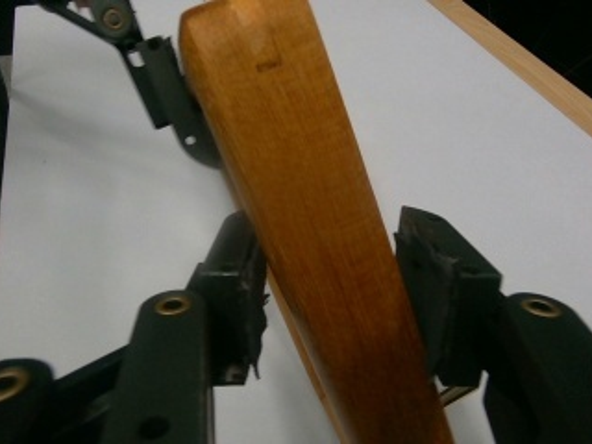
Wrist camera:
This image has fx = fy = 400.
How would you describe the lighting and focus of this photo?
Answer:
The lighting is rather dim and the picture is slightly soft.
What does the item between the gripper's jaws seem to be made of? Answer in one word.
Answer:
Wood
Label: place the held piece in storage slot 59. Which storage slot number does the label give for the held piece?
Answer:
Slot 59
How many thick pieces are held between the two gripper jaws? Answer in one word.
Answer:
One
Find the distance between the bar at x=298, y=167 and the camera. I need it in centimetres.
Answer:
About 7.5 cm
